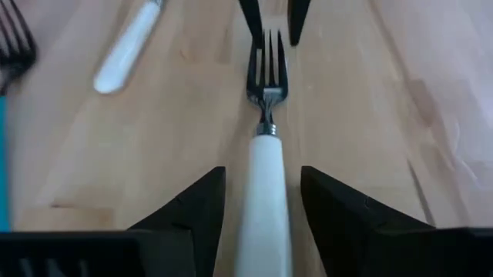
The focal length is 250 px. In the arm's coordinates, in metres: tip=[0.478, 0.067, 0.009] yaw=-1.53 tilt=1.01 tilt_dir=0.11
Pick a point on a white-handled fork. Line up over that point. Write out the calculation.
White-handled fork: pixel (264, 177)
Where the gripper would land: (268, 178)
Error right in the image ≈ -0.002 m
Error up in the image ≈ -0.006 m
Image right, in the arm's axes = (cos(yaw), sin(yaw)) = (cos(-1.53), sin(-1.53)) = (0.041, -0.999)
Image up, in the arm's axes = (-sin(yaw), cos(yaw)) = (0.999, 0.041)
Move = error right × image right + error up × image up = -0.002 × (0.041, -0.999) + (-0.006) × (0.999, 0.041) = (-0.006, 0.002) m
Goal = tip + move = (0.478, 0.067) + (-0.006, 0.002) = (0.472, 0.069) m
Length of the move = √((-0.006)² + 0.002²) = 0.006 m
Lined up before the move (within 0.02 m)? 0.006 < 0.02, so yes
